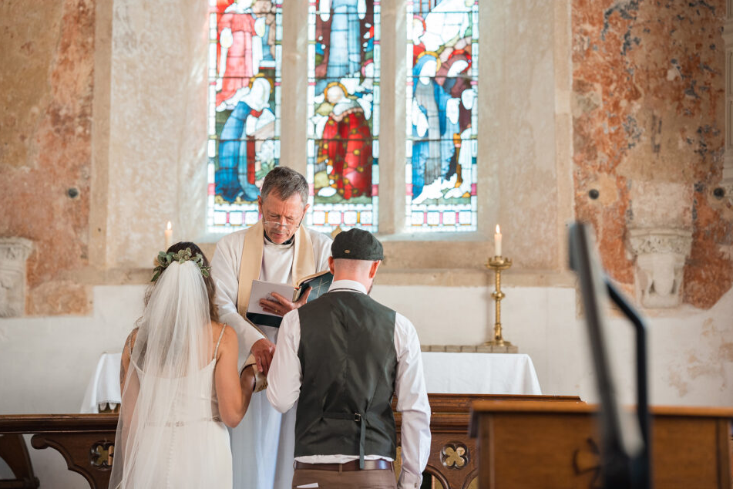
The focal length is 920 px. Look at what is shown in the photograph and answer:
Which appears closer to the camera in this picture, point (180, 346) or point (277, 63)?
point (180, 346)

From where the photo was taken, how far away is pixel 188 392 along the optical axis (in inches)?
132

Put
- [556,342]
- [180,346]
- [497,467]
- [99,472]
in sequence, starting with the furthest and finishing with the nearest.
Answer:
[556,342] > [99,472] > [180,346] > [497,467]

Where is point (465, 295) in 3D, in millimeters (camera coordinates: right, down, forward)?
(784, 404, 7256)

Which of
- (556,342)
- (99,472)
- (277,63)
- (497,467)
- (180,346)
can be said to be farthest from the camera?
(277,63)

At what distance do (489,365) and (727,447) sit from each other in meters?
4.36

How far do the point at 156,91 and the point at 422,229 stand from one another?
261 cm

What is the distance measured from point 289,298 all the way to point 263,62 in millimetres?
4959

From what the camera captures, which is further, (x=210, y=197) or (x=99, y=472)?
(x=210, y=197)

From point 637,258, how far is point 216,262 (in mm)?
3834

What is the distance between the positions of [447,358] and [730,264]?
232 centimetres

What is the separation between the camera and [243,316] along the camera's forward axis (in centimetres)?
426

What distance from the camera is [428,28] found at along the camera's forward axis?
27.6 feet

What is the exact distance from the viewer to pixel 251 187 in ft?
27.2

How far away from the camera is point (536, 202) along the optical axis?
294 inches

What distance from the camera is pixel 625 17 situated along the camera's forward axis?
7.33 metres

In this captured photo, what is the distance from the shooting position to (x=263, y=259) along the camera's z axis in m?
4.43

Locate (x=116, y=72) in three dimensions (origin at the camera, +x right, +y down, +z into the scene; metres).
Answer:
(-2.08, -1.43, 7.66)

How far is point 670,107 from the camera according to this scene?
7189 mm

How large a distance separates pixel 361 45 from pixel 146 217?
2503 millimetres

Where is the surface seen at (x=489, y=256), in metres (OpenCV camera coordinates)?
(1.03, 0.10, 7.71)

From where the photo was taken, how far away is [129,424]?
3447mm

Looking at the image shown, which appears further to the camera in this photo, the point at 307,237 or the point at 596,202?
the point at 596,202
